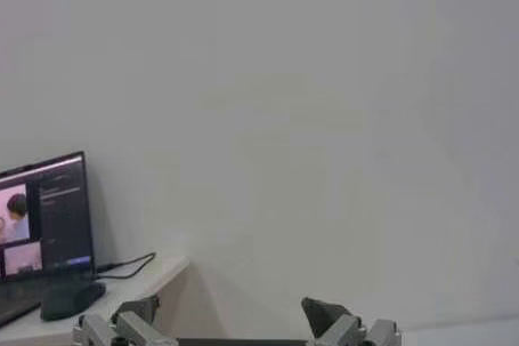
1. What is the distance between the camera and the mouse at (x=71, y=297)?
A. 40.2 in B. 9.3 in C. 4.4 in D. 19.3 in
D.
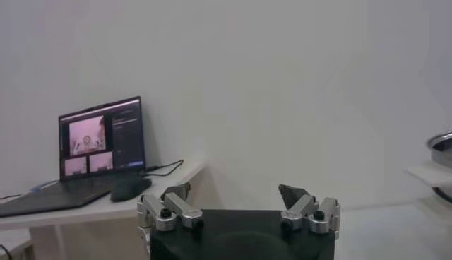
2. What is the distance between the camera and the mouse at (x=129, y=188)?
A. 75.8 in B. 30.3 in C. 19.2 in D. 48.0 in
C.
